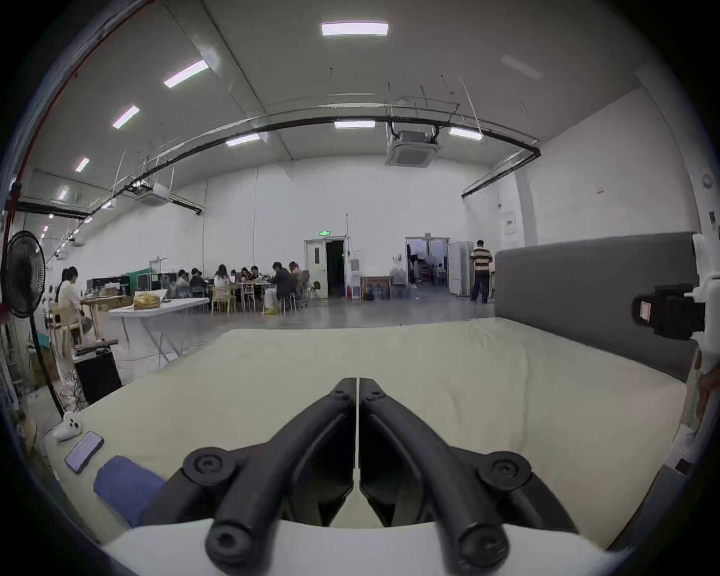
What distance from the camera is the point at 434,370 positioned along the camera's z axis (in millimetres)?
710

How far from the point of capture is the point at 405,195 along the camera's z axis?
7.232 m

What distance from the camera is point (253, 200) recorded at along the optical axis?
23.026 ft

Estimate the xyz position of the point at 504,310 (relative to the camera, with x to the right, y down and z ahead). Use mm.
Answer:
(1051, 156, 1315)

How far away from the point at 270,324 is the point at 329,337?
293.7 centimetres

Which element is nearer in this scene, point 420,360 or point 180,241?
point 420,360

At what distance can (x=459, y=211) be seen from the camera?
7320 millimetres

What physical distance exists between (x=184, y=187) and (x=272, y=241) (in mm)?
5648

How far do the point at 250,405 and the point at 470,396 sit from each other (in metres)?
0.634

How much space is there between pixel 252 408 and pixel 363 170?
8.127 m

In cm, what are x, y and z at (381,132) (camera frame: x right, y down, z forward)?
(69.8, -500.6, 559.7)

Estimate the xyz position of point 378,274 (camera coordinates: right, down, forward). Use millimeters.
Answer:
(658, -496, 7394)

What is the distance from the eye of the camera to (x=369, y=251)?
733.9 cm

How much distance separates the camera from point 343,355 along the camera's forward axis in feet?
3.029

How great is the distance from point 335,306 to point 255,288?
7.487 feet

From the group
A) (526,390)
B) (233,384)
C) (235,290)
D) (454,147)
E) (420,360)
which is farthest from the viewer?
(454,147)

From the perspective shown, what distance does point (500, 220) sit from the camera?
7.373 m

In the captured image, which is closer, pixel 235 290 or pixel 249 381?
pixel 249 381

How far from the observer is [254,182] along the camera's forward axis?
6.965 meters

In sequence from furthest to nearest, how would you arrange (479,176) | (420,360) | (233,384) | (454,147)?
(479,176)
(454,147)
(420,360)
(233,384)

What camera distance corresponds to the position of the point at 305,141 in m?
5.859

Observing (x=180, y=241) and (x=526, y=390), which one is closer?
(x=526, y=390)

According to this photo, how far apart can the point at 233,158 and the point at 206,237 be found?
10.810 ft
